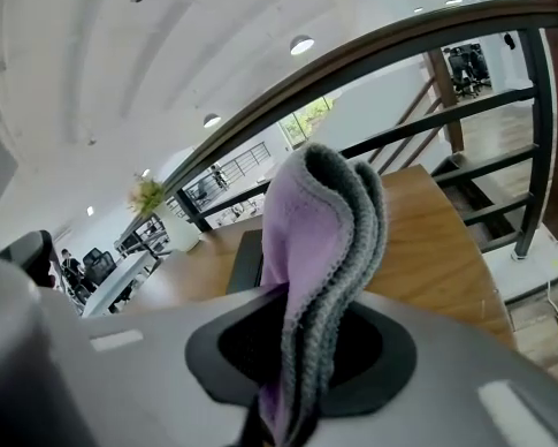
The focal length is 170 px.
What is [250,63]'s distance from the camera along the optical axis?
3.84 meters

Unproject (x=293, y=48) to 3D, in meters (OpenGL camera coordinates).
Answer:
(0.169, 3.420, -2.470)

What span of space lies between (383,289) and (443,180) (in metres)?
0.45

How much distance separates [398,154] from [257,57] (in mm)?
4920

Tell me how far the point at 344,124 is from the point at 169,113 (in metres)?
5.46

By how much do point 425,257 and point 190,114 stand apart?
22.079 feet

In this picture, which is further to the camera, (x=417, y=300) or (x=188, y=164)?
(x=188, y=164)

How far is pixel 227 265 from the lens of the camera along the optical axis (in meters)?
0.44

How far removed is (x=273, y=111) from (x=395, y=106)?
159.8cm

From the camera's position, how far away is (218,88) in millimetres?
4381

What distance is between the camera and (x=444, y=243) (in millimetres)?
155

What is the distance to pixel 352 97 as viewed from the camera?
4.650 ft

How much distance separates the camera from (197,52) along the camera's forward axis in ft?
9.06

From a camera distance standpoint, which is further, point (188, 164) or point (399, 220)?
point (188, 164)

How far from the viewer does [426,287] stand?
14.1 centimetres

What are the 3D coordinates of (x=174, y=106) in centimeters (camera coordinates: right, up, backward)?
(-327.8, 335.9, -427.4)

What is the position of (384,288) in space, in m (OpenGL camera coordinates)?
(0.117, -0.077, -0.172)

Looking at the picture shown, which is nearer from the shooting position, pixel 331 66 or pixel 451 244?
pixel 451 244

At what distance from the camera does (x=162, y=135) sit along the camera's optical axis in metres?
4.63

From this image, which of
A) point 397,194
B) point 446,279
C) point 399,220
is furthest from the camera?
point 397,194

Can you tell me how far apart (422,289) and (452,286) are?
31mm

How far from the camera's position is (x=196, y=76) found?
11.597ft

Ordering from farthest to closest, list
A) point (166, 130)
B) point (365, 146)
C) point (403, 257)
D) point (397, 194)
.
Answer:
1. point (166, 130)
2. point (365, 146)
3. point (397, 194)
4. point (403, 257)
